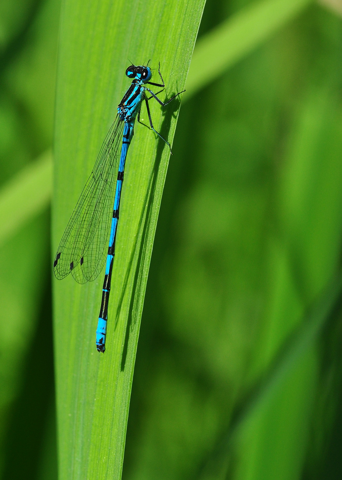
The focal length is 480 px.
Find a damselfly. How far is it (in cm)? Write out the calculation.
Position in the image: (101, 195)
Endpoints: (99, 351), (139, 66)
Size in pixels = sqrt((139 - 99)**2 + (351 - 66)**2) = 288 px
Actual size ~ 3.4 cm
Depth = focal length * actual size / size in pixels = 480 * 3.4 / 288 = 5.7 cm
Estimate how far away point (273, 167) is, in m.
0.07
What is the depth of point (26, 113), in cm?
7.3
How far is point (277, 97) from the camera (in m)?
0.08
